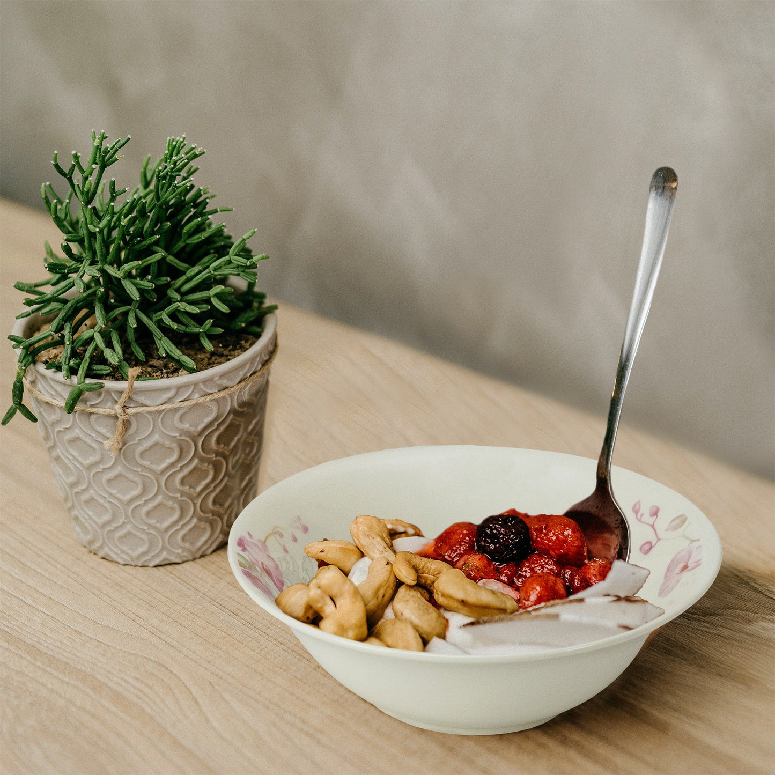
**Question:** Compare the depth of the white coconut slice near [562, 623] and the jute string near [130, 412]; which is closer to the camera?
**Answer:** the white coconut slice

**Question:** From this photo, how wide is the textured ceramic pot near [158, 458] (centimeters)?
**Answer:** 11.3 centimeters

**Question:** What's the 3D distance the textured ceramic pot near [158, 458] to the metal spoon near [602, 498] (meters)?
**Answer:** 0.172 meters

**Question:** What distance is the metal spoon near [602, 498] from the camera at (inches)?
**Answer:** 20.3 inches

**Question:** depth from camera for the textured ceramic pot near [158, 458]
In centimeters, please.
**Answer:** 51.5 centimeters

